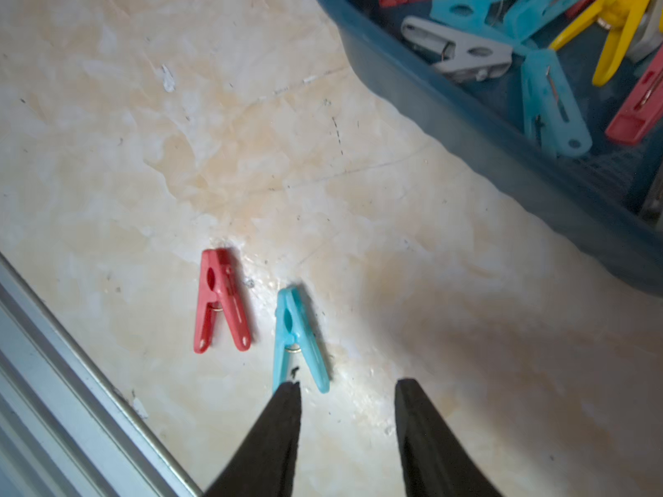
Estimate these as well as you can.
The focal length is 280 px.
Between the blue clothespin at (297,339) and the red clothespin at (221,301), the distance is 47 mm.
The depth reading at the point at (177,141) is 174 mm.
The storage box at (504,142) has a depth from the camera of 80 mm.
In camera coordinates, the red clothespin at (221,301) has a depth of 156 mm.
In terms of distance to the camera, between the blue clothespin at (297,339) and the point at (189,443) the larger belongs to the point at (189,443).
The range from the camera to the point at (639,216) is 127 mm.
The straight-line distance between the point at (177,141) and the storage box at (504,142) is 176 mm.
